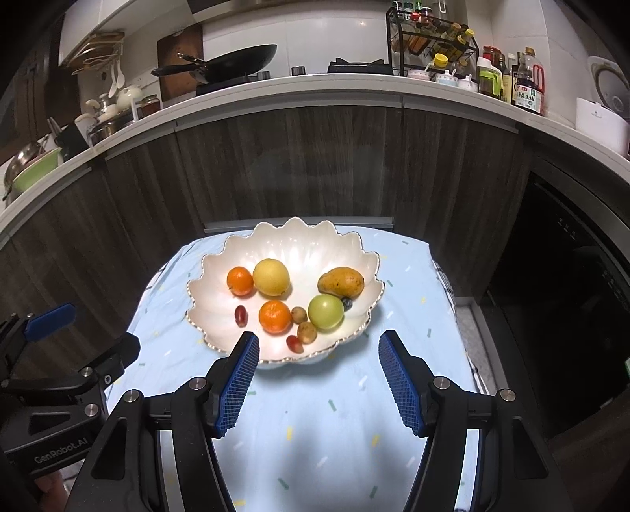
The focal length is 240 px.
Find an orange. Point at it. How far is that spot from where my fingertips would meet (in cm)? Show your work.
Where the fingertips would meet: at (320, 338), depth ≈ 12.9 cm
Orange: at (274, 315), depth ≈ 31.8 cm
Forward = object depth − fingertip depth = 31.8 − 12.9 = 18.9 cm
Right of the fingertips ≈ -6.0 cm
Down from the fingertips ≈ 2.3 cm
Total distance = √(forward² + right² + down²) = √(18.9² + (-6.0)² + 2.3²) = 20.0 cm
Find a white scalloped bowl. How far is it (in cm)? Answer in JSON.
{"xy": [309, 251], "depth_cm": 43.5}
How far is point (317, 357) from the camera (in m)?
0.24
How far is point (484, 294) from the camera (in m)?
0.77
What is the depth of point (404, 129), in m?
0.48
